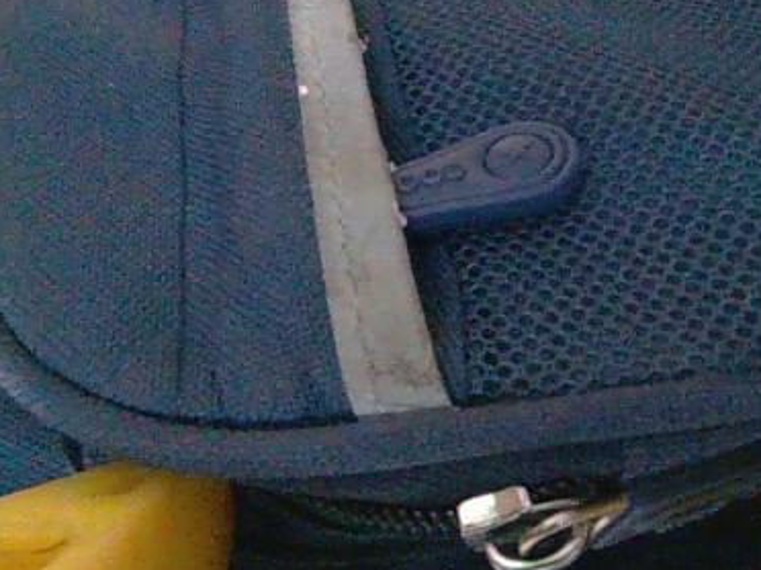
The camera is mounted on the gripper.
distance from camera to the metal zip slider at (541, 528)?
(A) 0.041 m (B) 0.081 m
B
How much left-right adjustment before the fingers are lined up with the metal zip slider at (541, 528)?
Right 0.003 m
